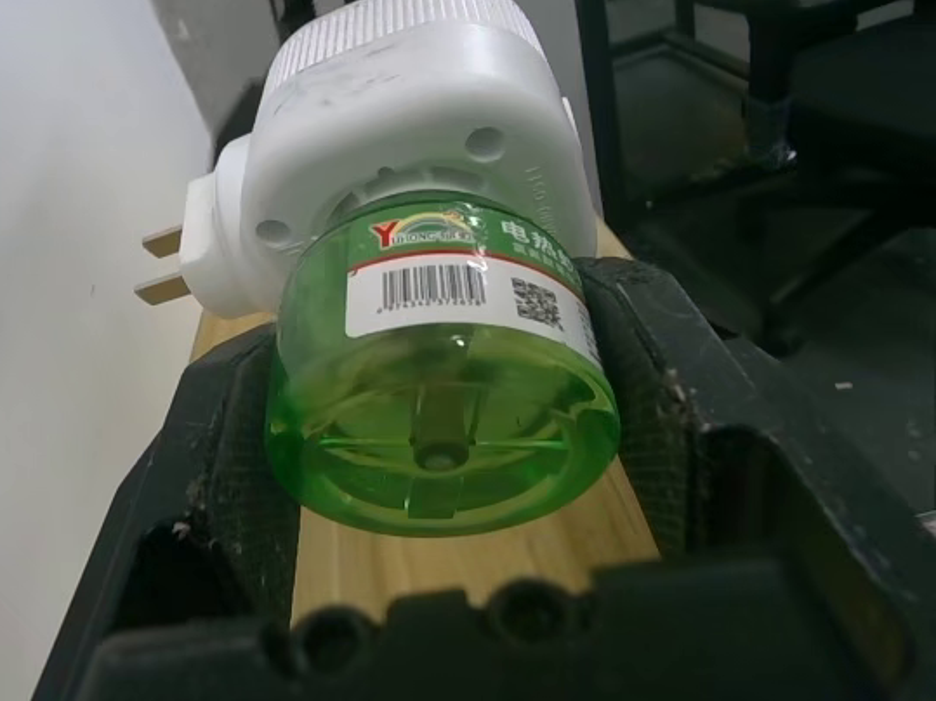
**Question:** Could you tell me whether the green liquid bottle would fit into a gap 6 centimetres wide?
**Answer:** yes

